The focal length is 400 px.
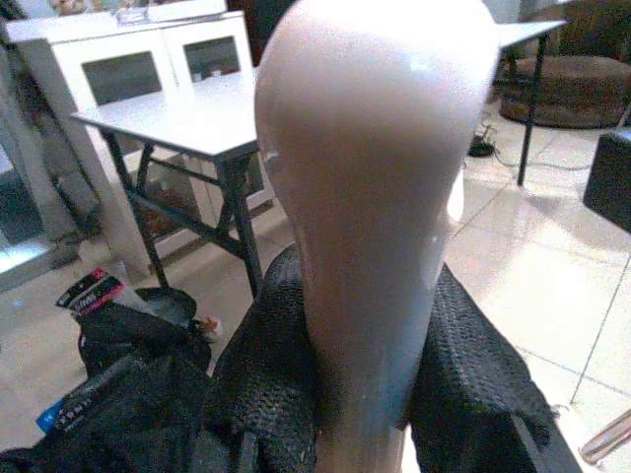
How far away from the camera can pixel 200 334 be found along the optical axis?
1107mm

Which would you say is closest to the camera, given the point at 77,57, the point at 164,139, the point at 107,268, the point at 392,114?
the point at 392,114

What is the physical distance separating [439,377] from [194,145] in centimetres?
61.2

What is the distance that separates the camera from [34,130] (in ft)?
4.44

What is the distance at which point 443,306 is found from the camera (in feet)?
0.23

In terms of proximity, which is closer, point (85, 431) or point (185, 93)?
point (85, 431)

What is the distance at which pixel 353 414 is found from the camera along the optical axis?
0.220ft

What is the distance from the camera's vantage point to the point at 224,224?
2.650 ft

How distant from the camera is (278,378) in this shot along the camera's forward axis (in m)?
0.06

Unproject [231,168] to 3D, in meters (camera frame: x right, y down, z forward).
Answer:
(-0.138, -0.108, 0.634)

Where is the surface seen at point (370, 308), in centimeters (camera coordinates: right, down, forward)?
(0.7, 1.0, 5.6)

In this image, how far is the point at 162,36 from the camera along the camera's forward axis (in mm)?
1294

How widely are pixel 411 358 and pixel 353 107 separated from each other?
0.126 feet

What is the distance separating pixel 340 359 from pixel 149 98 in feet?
3.81

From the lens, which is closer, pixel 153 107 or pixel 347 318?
pixel 347 318

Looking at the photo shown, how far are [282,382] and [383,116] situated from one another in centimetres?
4.1

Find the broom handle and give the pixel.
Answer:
(380,196)

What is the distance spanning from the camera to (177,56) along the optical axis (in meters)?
1.35
